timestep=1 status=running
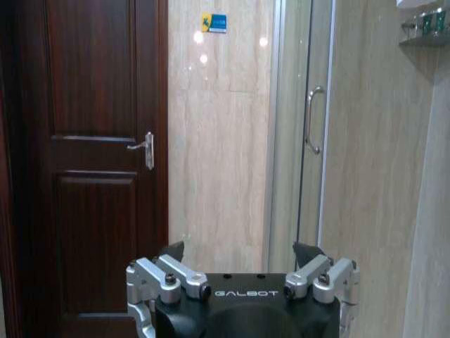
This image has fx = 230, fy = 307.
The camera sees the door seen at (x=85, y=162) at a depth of 1.2 m.
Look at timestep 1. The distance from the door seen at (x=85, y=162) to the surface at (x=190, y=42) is 0.7 m.
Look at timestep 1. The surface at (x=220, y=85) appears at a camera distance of 1.2 m.
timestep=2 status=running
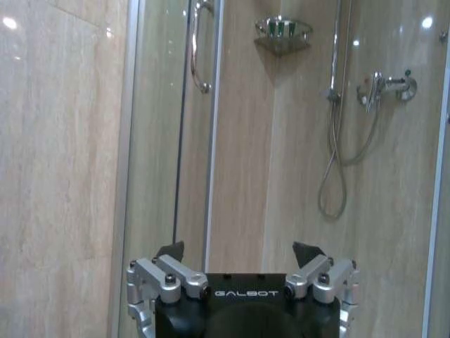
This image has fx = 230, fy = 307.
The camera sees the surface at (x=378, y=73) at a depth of 0.9 m.
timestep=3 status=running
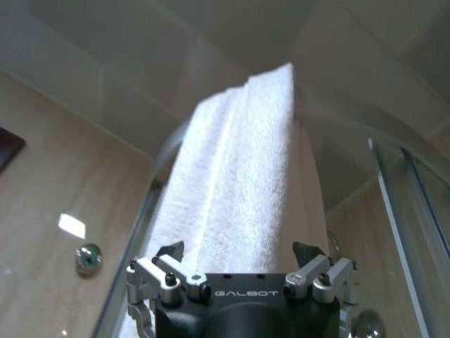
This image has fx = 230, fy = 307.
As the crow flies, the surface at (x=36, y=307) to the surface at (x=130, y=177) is 0.5 m.
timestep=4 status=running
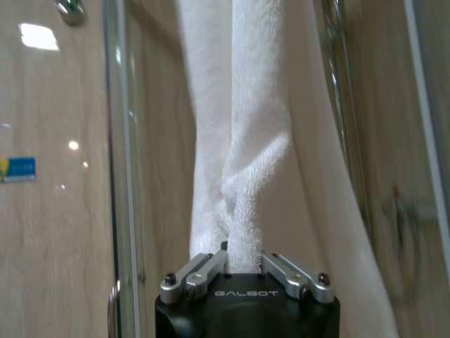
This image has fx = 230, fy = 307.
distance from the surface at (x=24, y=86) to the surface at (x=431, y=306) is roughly 1.5 m
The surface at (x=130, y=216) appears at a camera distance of 0.5 m.
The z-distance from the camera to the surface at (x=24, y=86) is 0.9 m.
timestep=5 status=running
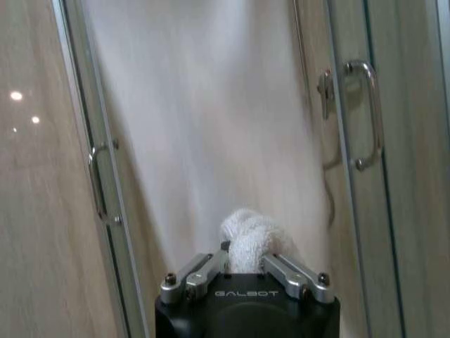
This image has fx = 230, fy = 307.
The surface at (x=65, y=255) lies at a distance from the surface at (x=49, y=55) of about 0.4 m.
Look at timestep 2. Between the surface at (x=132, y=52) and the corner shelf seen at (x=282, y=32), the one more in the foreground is the surface at (x=132, y=52).
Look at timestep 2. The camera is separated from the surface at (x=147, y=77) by 0.9 m.
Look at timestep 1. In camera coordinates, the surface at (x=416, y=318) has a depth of 1.3 m.
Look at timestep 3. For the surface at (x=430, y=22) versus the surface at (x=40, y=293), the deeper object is the surface at (x=40, y=293).
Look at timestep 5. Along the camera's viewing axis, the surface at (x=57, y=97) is 0.7 m out.
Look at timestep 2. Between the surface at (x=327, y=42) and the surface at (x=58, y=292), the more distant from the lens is the surface at (x=327, y=42).
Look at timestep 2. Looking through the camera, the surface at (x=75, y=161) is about 0.8 m away.
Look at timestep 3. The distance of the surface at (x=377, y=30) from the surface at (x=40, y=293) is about 1.3 m.
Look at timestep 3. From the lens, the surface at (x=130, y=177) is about 1.1 m away.
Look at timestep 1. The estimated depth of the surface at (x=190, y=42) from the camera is 1.1 m.
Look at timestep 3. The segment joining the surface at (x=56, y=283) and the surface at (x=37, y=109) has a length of 0.6 m.
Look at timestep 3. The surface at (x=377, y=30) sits 0.7 m from the camera.
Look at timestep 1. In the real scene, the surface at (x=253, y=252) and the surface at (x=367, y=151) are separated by 0.8 m, point to point.
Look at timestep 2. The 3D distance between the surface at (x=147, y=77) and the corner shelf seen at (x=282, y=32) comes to 0.8 m.
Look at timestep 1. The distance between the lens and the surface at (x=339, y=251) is 1.3 m.
